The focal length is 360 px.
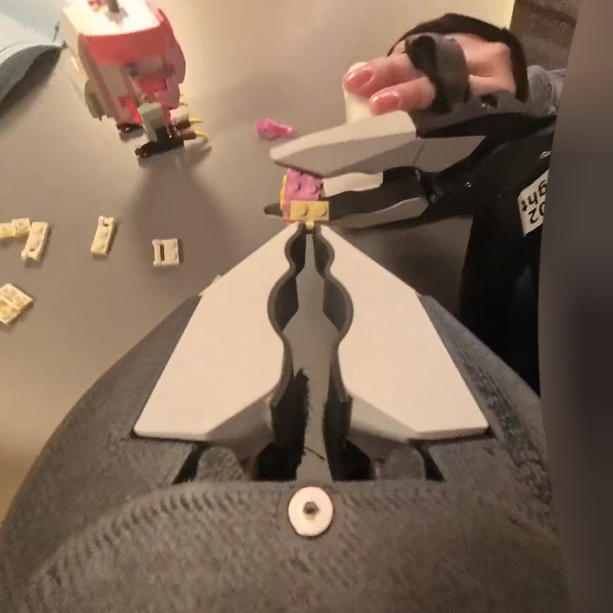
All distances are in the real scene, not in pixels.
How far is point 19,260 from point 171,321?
18.3cm

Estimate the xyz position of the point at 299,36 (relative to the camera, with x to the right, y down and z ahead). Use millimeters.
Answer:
(-6, -225, 275)

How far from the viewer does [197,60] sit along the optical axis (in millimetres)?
256

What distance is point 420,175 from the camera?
0.708ft

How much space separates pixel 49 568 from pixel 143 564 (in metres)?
0.012

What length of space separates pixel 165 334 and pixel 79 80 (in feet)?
0.563

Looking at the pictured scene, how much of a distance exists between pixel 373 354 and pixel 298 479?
0.506 ft

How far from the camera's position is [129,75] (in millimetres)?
177

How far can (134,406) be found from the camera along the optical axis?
0.234ft

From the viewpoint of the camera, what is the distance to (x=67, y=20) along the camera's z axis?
0.151m

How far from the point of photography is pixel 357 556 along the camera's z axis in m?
0.050

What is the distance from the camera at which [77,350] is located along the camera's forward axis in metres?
0.207

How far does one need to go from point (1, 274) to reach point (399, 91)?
0.773ft

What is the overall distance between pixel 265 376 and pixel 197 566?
33mm

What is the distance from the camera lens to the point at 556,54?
124.4 cm

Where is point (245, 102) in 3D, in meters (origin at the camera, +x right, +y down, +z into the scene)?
(-0.045, -0.155, 0.255)

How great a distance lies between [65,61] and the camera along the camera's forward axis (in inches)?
9.47

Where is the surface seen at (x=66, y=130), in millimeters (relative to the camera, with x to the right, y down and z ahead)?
(-159, -118, 230)
